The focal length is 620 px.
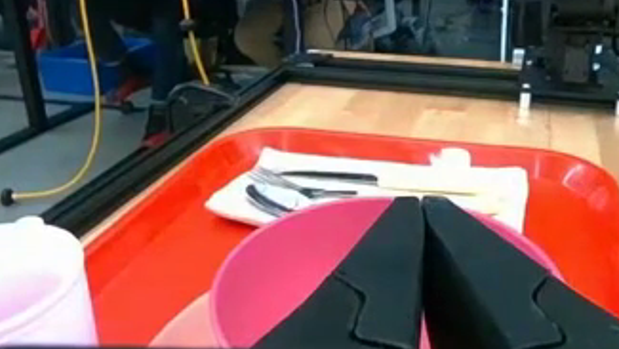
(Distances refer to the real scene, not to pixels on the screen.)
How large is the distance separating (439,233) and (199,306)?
0.29m

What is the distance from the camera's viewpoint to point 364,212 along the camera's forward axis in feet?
1.09

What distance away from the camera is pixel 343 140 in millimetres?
581

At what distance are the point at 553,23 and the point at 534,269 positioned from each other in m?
0.69

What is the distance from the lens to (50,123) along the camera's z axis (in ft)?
11.62

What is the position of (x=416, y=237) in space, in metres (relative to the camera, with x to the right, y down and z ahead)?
(0.015, 0.009, 0.088)

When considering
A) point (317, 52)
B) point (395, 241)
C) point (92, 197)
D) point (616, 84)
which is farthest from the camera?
point (317, 52)

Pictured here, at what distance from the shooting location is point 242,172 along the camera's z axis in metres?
0.56

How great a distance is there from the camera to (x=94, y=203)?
48.6 centimetres

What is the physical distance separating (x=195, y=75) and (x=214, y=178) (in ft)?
8.58

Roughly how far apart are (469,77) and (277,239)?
54.7 centimetres

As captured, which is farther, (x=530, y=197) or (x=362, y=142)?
(x=362, y=142)

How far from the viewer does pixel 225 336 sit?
0.26 metres

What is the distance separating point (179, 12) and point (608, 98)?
2458mm

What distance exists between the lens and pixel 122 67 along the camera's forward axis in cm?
349.7

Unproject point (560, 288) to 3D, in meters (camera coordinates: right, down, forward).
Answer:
(0.029, 0.013, 0.070)

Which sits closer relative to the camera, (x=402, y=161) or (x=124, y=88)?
(x=402, y=161)

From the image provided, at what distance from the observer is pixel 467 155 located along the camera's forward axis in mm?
550

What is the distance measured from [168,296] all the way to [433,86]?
1.591ft

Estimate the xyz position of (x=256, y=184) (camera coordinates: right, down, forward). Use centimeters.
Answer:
(-4.3, 0.7, 51.9)

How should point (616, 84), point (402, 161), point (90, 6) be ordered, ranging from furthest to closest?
point (90, 6)
point (616, 84)
point (402, 161)

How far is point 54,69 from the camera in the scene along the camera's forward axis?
3660mm

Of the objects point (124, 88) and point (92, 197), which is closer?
point (92, 197)
